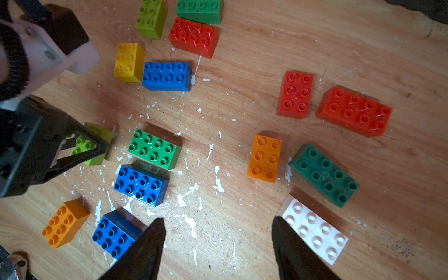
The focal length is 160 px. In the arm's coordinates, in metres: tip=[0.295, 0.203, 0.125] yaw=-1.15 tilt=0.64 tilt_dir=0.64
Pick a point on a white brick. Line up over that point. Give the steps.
White brick: pixel (313, 228)
Going straight down, the gripper lands at: (234, 193)
Offset right in the picture ≈ 0.085 m
Offset up in the picture ≈ -0.028 m
Picture right, in the arm's axes = (cos(yaw), sin(yaw)) = (cos(-1.15), sin(-1.15)) = (0.408, -0.913)
Picture up, in the arm's axes = (-sin(yaw), cos(yaw)) = (0.913, 0.408)
Move = offset right × picture right + offset up × picture up = 0.085 × (0.408, -0.913) + (-0.028) × (0.913, 0.408) = (0.009, -0.089) m
Goal = tip + move = (0.295, 0.203) + (0.009, -0.089) = (0.304, 0.114) m
Distance to move = √(0.009² + (-0.089)²) = 0.089 m
Already lined up (within 0.02 m)? 0.089 ≥ 0.02, so no
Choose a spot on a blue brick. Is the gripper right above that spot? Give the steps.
Blue brick: pixel (116, 236)
Going straight down, the gripper lands at: (234, 193)
Offset right in the picture ≈ -0.151 m
Offset up in the picture ≈ -0.052 m
Picture right, in the arm's axes = (cos(yaw), sin(yaw)) = (cos(-1.15), sin(-1.15)) = (0.408, -0.913)
Picture up, in the arm's axes = (-sin(yaw), cos(yaw)) = (0.913, 0.408)
Move = offset right × picture right + offset up × picture up = -0.151 × (0.408, -0.913) + (-0.052) × (0.913, 0.408) = (-0.109, 0.117) m
Goal = tip + move = (0.295, 0.203) + (-0.109, 0.117) = (0.186, 0.320) m
Distance to move = √((-0.109)² + 0.117²) = 0.160 m
Lined up (within 0.02 m)? 0.160 ≥ 0.02, so no
